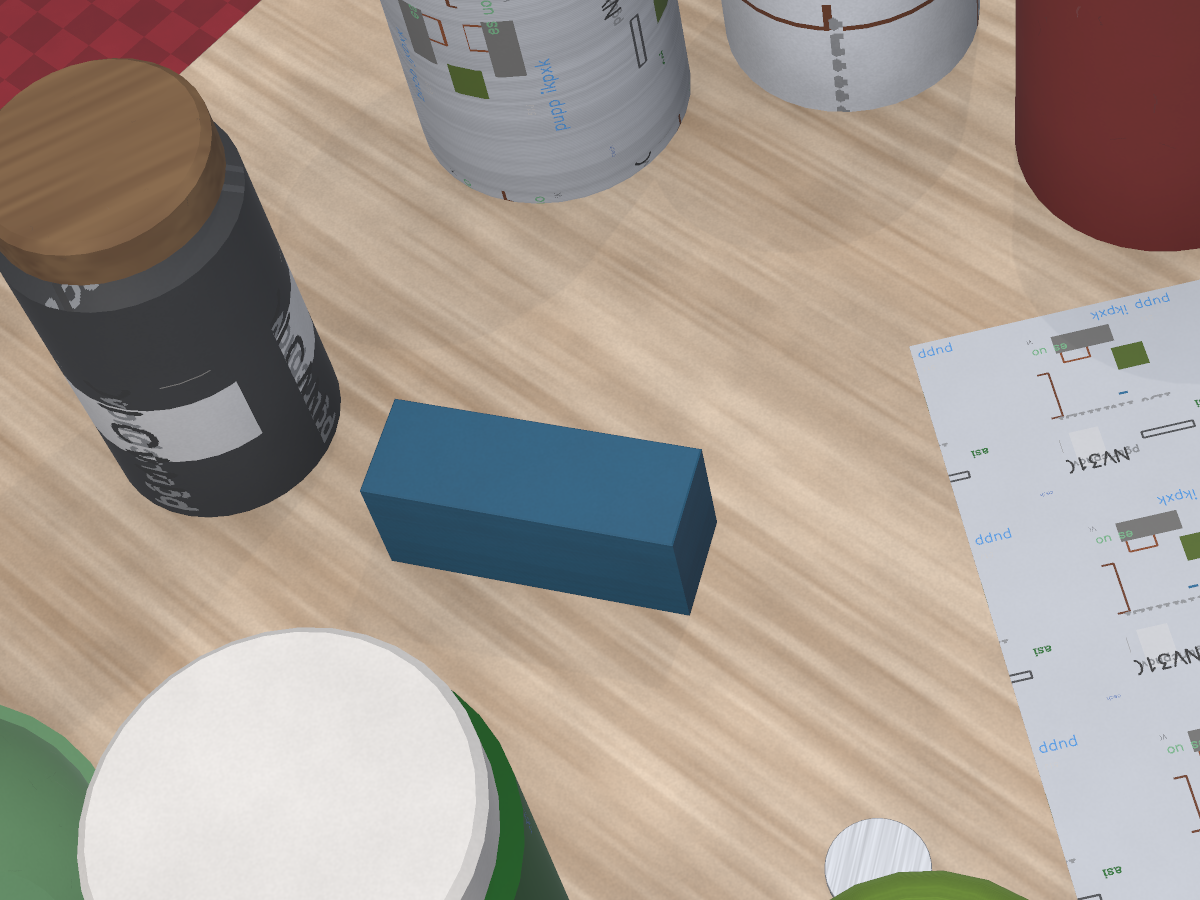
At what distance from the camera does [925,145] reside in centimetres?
63.0

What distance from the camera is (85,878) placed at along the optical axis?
0.42m

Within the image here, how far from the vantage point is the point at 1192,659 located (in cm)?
53.9

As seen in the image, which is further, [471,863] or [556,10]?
[556,10]

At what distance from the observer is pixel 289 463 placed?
587mm

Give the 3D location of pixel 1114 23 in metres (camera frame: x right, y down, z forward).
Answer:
(0.118, -0.098, 0.535)

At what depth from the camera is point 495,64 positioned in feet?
1.91

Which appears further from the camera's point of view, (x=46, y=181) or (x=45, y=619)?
(x=45, y=619)

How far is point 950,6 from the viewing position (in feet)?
2.01

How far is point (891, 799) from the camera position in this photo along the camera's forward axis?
0.53 metres

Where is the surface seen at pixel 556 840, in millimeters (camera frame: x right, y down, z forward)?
(-10, 90, 539)

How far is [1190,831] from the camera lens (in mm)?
518

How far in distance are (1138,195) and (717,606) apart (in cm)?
14.8

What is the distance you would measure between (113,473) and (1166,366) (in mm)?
272

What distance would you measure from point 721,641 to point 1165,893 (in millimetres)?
118

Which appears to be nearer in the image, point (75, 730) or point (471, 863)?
point (471, 863)

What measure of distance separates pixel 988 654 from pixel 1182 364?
0.09m
